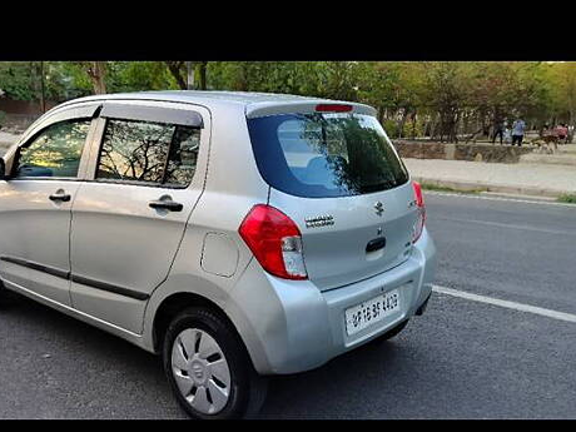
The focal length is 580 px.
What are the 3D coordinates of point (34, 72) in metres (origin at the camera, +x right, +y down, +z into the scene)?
(-16.97, -9.65, 38.27)

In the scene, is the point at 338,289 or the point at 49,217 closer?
the point at 338,289

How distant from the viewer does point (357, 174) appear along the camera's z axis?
10.4 feet

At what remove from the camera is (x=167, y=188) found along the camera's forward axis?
3047 millimetres

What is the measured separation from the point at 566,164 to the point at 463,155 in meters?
3.02

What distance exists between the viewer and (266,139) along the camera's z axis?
288 cm

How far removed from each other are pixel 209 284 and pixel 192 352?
0.41 metres

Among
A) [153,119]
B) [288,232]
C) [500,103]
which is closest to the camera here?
[288,232]

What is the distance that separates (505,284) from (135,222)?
368 cm

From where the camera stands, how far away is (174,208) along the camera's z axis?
2939mm

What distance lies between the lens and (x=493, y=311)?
184 inches

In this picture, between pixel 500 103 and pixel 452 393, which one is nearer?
pixel 452 393

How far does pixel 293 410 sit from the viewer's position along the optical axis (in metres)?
3.10

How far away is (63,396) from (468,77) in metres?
19.6

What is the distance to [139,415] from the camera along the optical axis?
2994 mm

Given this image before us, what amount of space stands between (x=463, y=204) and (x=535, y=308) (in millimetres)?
6091

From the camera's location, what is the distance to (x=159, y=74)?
22.0m

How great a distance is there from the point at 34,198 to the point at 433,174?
1257 cm

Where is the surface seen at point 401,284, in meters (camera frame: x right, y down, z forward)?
(0.63, 0.39, 3.30)

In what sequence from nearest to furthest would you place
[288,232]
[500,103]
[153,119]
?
[288,232] < [153,119] < [500,103]

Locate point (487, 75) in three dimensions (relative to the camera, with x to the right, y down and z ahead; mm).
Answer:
(6677, -4694, 20274)

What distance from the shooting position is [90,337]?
3.93 meters

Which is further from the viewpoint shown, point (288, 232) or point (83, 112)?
point (83, 112)
